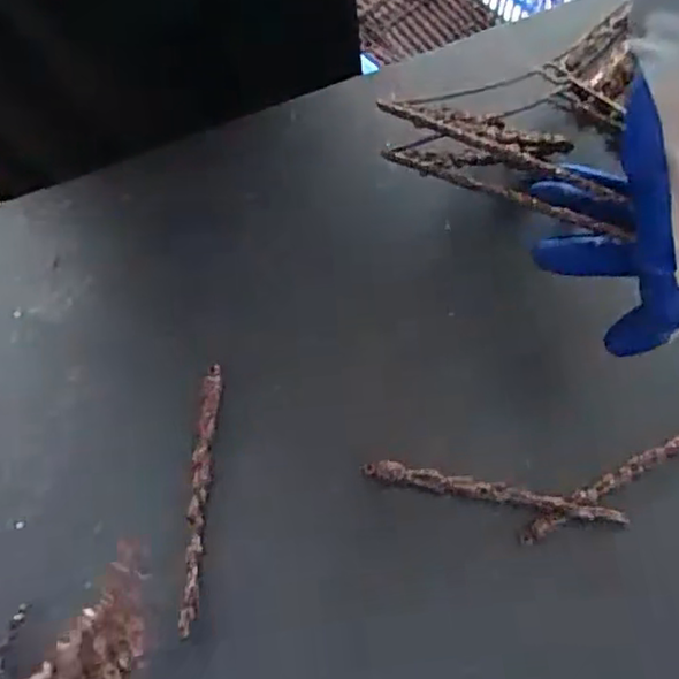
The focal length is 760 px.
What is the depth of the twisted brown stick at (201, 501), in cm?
44.5
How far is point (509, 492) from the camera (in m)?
0.44
